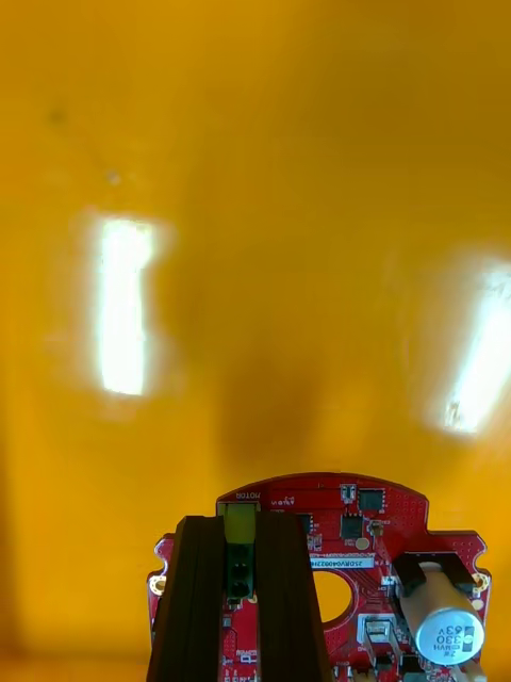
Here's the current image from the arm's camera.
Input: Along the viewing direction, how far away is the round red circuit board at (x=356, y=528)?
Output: 115 mm
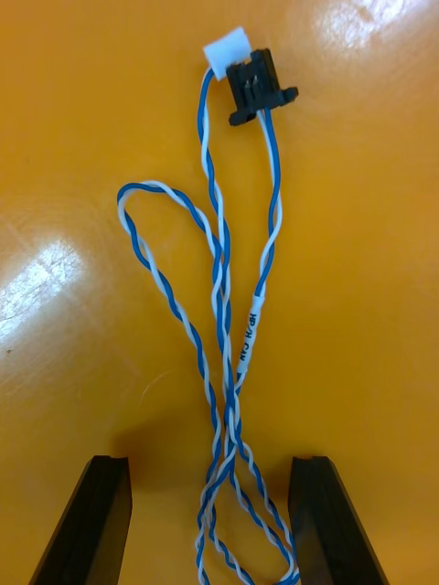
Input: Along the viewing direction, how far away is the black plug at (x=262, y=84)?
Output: 68 mm
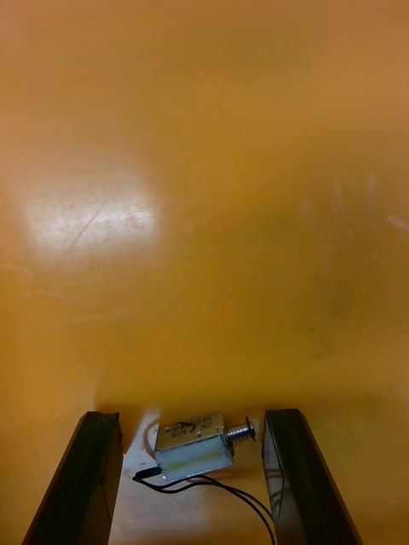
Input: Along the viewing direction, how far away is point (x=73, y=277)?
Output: 97 mm
